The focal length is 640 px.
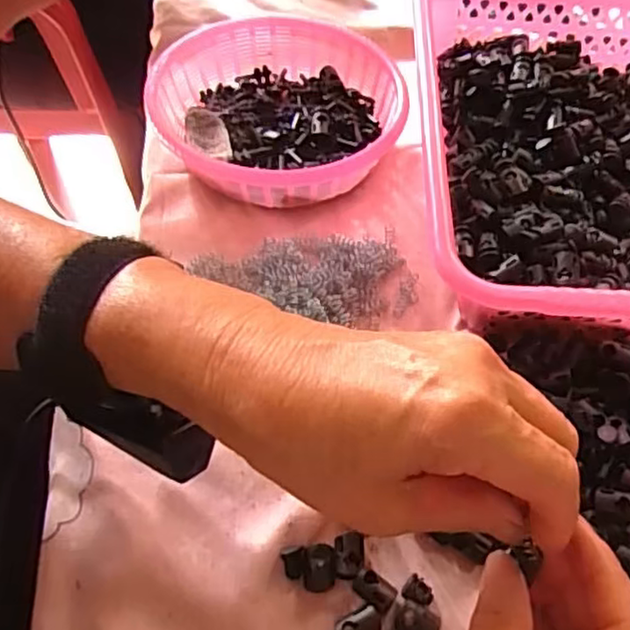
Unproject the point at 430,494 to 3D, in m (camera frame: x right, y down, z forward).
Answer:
(0.040, 0.062, 0.220)

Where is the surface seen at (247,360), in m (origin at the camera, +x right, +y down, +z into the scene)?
(-0.022, 0.015, 0.218)

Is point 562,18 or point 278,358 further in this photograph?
point 562,18

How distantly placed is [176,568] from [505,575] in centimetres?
15.2

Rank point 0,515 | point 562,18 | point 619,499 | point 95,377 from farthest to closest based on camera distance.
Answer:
1. point 562,18
2. point 0,515
3. point 619,499
4. point 95,377

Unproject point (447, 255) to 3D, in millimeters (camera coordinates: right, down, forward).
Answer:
(66, -30, 311)

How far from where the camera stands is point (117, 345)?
230 millimetres

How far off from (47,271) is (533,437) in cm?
18.2

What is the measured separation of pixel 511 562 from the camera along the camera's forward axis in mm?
241

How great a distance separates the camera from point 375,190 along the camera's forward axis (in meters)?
0.448

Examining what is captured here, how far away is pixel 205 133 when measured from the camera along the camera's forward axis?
0.452m

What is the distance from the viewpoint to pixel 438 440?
19.2 centimetres

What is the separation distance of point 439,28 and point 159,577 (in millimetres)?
419

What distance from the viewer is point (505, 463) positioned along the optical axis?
0.642ft

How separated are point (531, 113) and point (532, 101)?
0.010 metres

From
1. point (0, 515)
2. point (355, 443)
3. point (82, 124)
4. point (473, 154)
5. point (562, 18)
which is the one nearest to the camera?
point (355, 443)

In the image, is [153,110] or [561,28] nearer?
[153,110]

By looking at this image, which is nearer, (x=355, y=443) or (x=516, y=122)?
(x=355, y=443)

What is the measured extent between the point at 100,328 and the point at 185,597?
14.1 cm

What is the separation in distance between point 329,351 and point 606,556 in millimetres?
126

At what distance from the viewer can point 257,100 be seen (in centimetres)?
47.6

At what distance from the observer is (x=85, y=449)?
350 mm

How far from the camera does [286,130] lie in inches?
18.19
